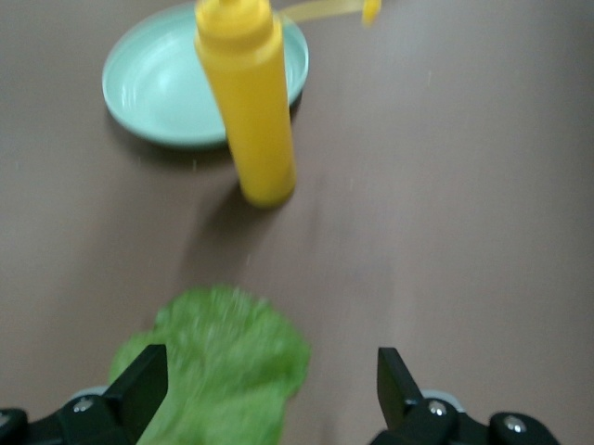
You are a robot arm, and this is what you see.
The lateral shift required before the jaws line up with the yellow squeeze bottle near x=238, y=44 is 1.9 centimetres to the left.
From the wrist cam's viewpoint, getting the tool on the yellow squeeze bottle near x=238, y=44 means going up.
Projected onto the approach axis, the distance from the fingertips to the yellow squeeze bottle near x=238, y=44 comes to 3.0 centimetres.
